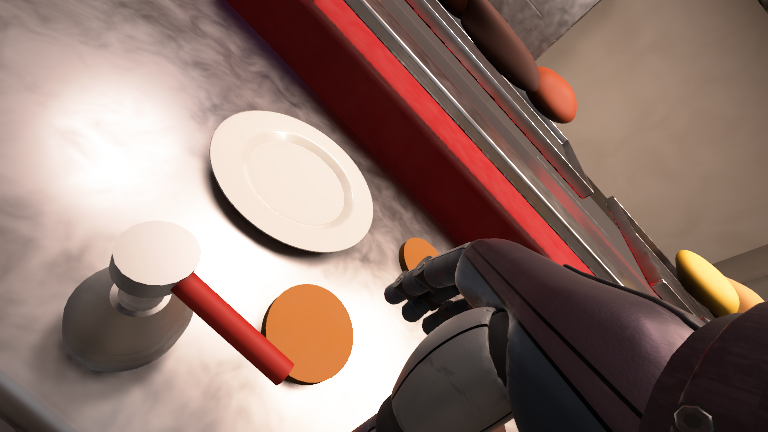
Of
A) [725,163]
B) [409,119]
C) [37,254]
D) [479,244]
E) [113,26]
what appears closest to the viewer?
[479,244]

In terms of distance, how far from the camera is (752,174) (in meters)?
2.453

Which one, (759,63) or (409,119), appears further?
(759,63)

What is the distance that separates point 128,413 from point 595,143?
3.350 meters

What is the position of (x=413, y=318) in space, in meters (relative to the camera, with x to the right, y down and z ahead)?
(0.017, 0.058, 0.174)

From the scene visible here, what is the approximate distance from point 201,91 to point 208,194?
0.186m

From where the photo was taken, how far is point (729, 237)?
2706mm

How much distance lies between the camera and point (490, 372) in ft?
0.219

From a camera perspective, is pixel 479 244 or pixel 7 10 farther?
pixel 7 10

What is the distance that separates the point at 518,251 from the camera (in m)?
0.094

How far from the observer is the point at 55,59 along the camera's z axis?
339 millimetres

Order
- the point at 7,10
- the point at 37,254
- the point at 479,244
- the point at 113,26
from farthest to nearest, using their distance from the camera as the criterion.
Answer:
1. the point at 113,26
2. the point at 7,10
3. the point at 37,254
4. the point at 479,244

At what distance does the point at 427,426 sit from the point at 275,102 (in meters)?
0.576

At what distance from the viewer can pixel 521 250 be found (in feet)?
0.314

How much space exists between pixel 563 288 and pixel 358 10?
63.8cm

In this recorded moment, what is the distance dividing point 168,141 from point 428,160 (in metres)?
0.490

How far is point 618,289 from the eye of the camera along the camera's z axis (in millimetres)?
66

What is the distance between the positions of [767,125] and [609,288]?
143.83 inches

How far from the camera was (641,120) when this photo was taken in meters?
2.546

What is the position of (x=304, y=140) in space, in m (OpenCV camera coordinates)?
(-0.135, -0.128, 0.522)

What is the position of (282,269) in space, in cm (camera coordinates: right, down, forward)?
(-12.4, 6.5, 37.6)

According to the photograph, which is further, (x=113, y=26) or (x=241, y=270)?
(x=113, y=26)

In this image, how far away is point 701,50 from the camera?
2.235 metres
